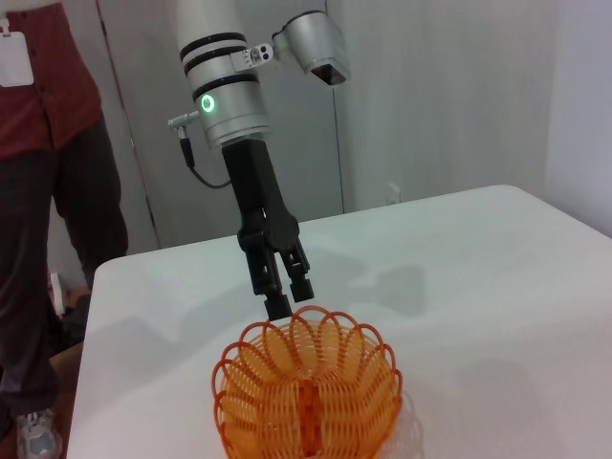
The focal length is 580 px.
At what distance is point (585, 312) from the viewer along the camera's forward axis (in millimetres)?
565

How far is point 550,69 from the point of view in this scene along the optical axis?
0.77m

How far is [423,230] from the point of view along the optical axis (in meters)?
0.75

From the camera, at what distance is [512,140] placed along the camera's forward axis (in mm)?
894

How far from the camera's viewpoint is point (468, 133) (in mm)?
1032

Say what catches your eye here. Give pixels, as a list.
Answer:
- person [48, 191]

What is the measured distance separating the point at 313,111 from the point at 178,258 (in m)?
1.32

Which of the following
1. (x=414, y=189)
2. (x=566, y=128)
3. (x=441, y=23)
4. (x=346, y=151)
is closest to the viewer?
(x=566, y=128)

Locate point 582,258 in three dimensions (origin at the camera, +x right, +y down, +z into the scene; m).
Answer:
(0.304, 0.031, 0.657)

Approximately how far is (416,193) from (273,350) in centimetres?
94.8

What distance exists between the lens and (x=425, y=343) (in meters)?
0.54

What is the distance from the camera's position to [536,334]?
1.766ft

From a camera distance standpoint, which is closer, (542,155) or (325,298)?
(325,298)

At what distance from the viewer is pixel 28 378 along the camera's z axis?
1.31 meters

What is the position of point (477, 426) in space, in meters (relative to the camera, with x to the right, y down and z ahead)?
(0.125, 0.147, 0.441)

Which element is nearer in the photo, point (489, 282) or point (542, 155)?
point (489, 282)

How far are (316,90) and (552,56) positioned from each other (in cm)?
123.2

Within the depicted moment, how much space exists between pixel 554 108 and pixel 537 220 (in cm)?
15.4
